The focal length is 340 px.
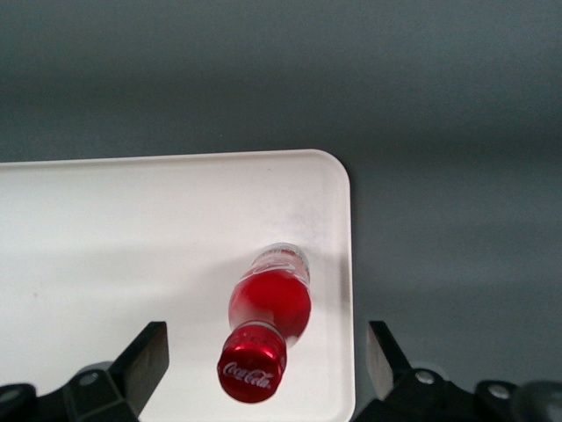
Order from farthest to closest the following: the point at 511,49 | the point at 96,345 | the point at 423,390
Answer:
the point at 96,345
the point at 511,49
the point at 423,390

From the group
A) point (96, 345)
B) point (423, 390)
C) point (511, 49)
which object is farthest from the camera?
point (96, 345)

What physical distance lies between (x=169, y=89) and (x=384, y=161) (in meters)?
0.21

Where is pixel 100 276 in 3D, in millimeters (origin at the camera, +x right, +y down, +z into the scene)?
(-179, 63, 326)

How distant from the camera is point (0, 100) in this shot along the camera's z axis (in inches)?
12.59

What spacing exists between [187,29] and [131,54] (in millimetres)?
58

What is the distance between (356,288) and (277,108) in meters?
0.18

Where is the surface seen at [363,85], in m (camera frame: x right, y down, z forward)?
(0.072, -0.114, 0.307)

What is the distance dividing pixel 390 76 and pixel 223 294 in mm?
253

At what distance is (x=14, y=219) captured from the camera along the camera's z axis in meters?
0.33

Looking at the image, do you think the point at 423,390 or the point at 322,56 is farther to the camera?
the point at 322,56

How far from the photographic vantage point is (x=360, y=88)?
1.007 feet

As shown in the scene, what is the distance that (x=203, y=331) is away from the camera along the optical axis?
324 mm

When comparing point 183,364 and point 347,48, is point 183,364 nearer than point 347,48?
No

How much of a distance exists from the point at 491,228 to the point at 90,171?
378mm

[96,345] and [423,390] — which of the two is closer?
[423,390]

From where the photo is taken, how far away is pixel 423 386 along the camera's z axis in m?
0.09

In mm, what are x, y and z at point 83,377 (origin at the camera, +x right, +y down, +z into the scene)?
(-58, 48, 96)

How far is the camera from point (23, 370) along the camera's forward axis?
334 mm

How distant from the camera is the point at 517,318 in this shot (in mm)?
312

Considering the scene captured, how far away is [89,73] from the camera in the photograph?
0.32 m

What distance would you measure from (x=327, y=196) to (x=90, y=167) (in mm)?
226

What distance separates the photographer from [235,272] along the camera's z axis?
320 mm
